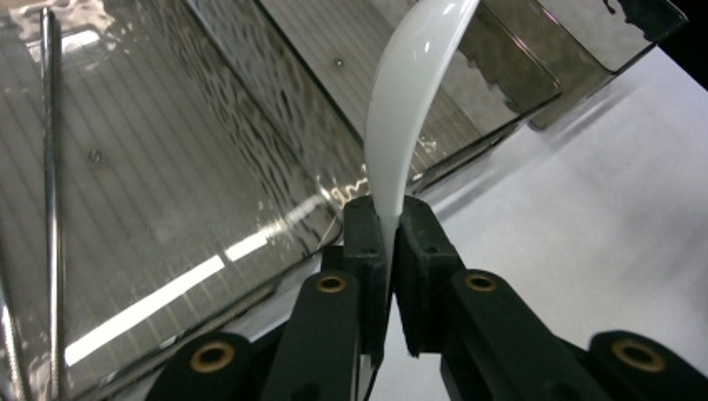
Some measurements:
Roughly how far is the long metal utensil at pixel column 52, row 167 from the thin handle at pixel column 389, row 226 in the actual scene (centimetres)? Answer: 21.5cm
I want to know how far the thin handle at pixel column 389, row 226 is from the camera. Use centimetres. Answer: 9.4cm
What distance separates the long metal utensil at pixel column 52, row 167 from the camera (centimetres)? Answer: 20.6cm
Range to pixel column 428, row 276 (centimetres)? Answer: 7.5cm
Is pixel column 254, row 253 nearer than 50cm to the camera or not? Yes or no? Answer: yes
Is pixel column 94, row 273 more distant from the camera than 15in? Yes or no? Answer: no
